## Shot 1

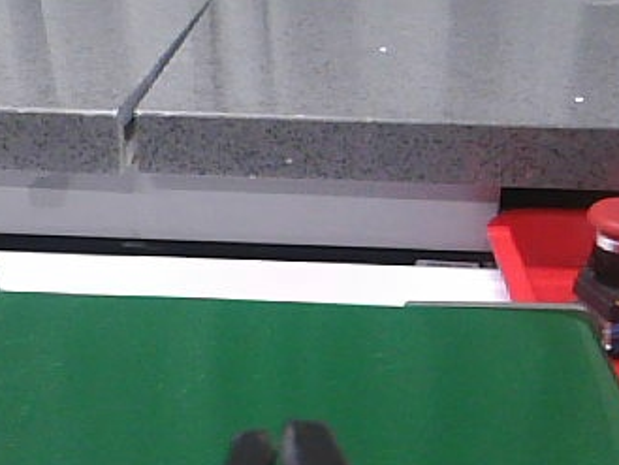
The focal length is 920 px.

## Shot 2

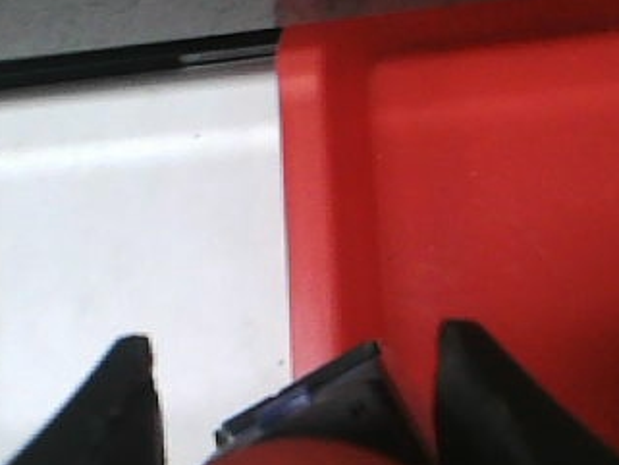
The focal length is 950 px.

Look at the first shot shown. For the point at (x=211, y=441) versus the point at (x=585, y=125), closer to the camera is the point at (x=211, y=441).
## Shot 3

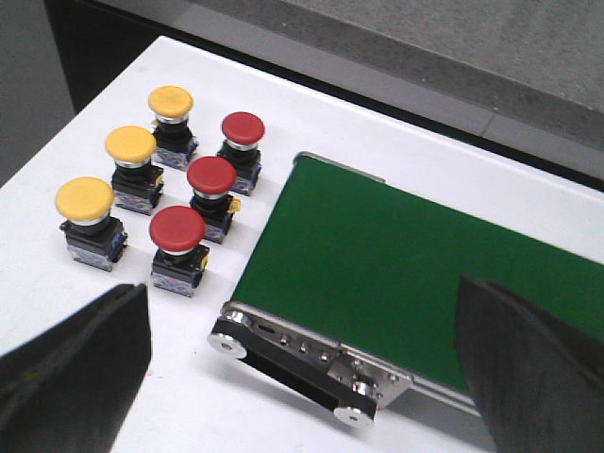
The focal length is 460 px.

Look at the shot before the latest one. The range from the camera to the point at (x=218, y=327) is 28.5 centimetres.
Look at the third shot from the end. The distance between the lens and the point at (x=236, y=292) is 53.7 centimetres.
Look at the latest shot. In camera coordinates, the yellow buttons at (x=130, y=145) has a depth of 36.3 centimetres.
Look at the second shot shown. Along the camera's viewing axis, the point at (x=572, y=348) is 27.0 centimetres out.
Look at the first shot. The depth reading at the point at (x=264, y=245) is 58.1 centimetres.
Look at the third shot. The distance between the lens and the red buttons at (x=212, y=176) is 35.9 centimetres.
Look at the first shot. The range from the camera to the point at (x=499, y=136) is 52.6 centimetres.
